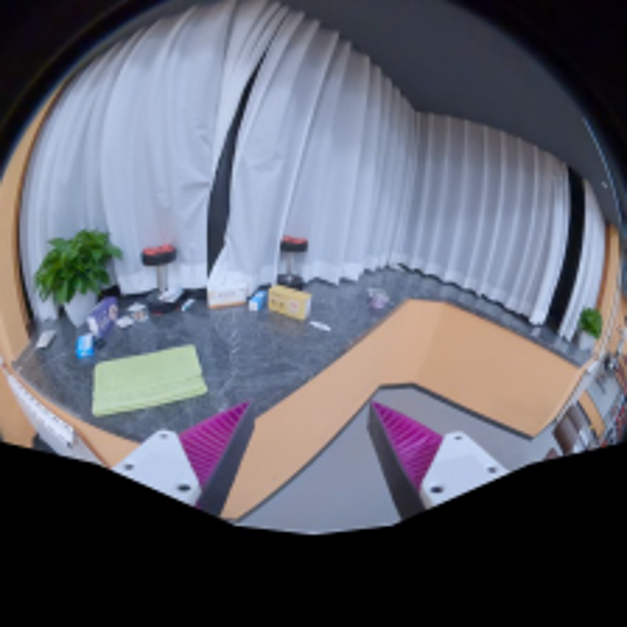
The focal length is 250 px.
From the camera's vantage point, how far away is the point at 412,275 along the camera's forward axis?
1958 millimetres

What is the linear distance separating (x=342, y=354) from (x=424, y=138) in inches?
80.86

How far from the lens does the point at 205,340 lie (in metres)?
0.795

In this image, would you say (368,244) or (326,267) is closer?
(326,267)

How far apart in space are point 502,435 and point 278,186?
2.581 metres

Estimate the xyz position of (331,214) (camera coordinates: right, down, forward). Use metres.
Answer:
(0.097, -0.535, 1.257)

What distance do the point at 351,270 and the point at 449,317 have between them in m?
0.873

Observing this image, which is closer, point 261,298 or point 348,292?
point 261,298

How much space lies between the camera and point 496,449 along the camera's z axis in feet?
4.461

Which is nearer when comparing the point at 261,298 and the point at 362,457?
the point at 261,298

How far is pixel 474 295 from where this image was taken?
1828mm

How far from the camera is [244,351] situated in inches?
30.59

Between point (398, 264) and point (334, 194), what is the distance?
1182 millimetres

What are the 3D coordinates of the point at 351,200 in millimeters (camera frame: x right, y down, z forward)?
(200, -601, 1203)

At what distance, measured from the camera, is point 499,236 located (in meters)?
1.540

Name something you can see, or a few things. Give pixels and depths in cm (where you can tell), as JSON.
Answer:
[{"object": "light green towel", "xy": [149, 379], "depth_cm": 54.2}, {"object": "potted plant", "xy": [76, 267]}, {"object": "yellow box", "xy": [289, 300], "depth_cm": 100.5}, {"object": "tan strip", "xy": [337, 407], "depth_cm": 119.5}]

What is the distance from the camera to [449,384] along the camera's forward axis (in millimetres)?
1814

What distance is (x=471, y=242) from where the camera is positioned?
1.721m
